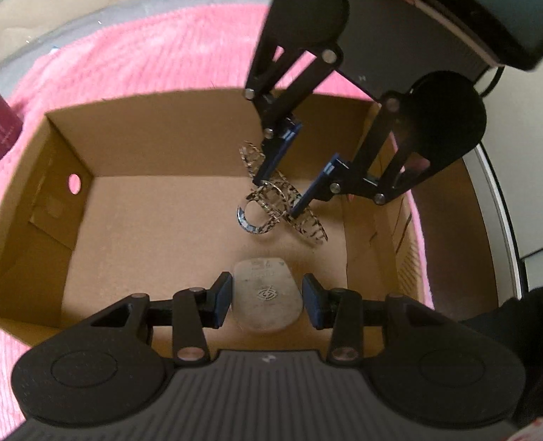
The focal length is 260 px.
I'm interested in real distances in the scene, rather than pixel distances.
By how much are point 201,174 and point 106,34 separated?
0.563 m

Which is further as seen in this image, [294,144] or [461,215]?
[461,215]

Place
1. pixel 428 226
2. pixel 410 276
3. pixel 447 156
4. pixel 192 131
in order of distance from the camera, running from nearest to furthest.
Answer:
1. pixel 447 156
2. pixel 410 276
3. pixel 192 131
4. pixel 428 226

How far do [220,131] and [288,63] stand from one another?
0.120m

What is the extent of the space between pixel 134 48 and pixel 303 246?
0.519 m

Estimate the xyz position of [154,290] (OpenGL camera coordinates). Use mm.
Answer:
(-118, -71, -241)

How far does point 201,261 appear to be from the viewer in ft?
0.839

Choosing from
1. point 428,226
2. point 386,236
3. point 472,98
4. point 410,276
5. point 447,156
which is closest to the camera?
point 472,98

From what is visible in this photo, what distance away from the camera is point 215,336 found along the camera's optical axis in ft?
0.745

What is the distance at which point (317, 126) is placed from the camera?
0.217 meters

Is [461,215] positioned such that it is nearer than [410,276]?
No

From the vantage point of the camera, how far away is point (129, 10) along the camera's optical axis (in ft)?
1.722

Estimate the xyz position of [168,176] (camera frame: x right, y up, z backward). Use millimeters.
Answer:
(-122, 52, -293)

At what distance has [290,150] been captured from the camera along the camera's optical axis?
0.812 feet

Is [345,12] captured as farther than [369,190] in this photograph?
No

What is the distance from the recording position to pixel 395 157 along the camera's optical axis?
12.8cm

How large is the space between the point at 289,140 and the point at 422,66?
9.3 cm

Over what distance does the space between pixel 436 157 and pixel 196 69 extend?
39.9 cm

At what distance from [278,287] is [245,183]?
0.163 meters

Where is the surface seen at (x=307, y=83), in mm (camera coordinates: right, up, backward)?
(20, 74, -129)

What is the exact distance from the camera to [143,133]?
0.751 ft

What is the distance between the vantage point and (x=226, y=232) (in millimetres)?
269

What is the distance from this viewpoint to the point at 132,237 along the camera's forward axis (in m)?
0.262
